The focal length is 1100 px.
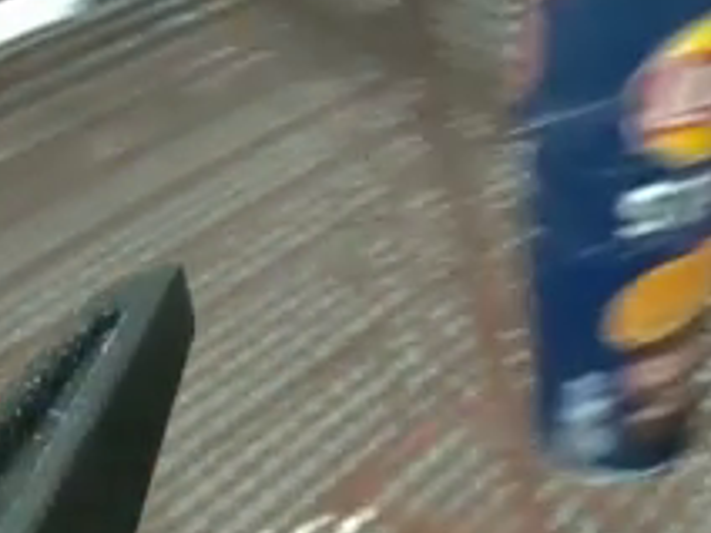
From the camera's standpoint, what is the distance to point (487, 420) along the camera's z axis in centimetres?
45.1

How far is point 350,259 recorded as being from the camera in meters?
0.53

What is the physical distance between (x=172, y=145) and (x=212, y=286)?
11.6cm

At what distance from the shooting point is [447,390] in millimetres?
466

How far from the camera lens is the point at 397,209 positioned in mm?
557

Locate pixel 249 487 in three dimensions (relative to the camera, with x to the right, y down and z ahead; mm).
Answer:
(-40, 89, 446)

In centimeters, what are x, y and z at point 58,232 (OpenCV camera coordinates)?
(-14.0, -1.5, 56.9)

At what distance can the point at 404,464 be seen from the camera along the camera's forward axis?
44.2 cm

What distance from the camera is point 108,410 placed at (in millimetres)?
111

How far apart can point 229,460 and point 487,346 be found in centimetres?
11.9

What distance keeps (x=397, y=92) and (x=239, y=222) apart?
125 mm

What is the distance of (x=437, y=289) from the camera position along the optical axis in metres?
0.51

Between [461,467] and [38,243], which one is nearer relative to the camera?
[461,467]

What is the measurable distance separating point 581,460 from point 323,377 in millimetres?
131

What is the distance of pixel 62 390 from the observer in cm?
11.2

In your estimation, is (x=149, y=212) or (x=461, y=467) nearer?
(x=461, y=467)

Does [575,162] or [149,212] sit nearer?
[575,162]
